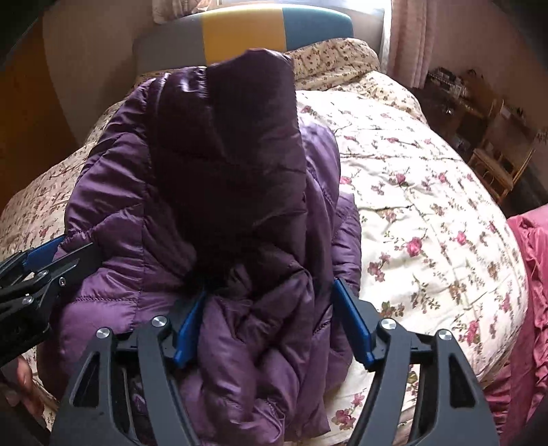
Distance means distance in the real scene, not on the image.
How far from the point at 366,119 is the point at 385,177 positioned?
177mm

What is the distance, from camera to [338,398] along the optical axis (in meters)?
0.108

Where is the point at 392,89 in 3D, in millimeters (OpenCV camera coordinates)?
(465, -541, 586)

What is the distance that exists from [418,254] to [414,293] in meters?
0.044

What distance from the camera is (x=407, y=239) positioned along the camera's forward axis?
0.603 feet

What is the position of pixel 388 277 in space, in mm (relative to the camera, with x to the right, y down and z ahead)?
(100, 40, 161)

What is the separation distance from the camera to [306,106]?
0.348 meters

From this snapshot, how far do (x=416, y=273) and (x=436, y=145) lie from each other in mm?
309

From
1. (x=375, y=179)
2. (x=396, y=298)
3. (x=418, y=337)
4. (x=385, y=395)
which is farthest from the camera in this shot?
(x=375, y=179)

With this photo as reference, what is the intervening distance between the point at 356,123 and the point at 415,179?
0.512ft

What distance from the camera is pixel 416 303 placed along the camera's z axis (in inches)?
5.67

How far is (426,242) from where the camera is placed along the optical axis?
0.181 meters

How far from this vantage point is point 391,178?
24.1cm

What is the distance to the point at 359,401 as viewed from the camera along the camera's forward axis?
105 millimetres

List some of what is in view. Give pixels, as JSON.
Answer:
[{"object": "wooden chair", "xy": [497, 161]}, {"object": "jacket", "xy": [137, 206]}]

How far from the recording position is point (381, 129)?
318 mm

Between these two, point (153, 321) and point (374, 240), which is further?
point (374, 240)

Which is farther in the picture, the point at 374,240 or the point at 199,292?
the point at 374,240
